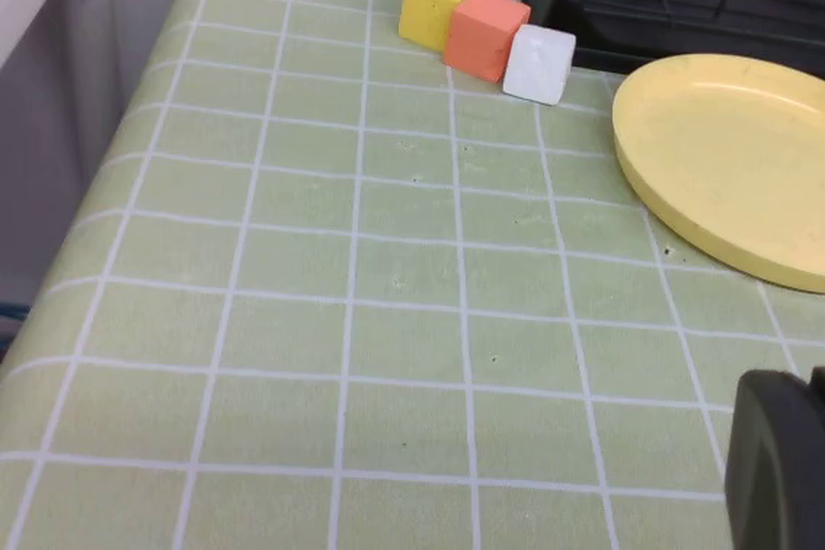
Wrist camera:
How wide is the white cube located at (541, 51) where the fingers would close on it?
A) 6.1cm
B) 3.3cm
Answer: B)
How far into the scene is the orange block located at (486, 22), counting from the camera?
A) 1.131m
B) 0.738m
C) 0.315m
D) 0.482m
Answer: D)
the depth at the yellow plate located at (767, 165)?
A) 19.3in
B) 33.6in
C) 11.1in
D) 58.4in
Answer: A)
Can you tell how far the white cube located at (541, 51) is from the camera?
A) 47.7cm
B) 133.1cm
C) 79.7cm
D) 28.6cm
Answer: A)
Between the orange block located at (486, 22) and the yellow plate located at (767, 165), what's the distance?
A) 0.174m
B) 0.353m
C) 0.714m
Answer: A)
